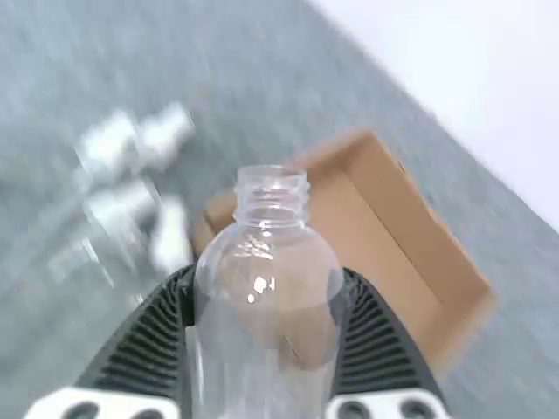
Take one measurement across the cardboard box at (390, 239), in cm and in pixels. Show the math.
Actual size ≈ 16.8 cm
Edges: (320, 149), (465, 335)
Apparent size = sqrt((465 - 320)^2 + (335 - 149)^2) = 236 px
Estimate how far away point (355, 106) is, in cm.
39.3
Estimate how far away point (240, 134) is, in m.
0.320
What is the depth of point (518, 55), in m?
0.366
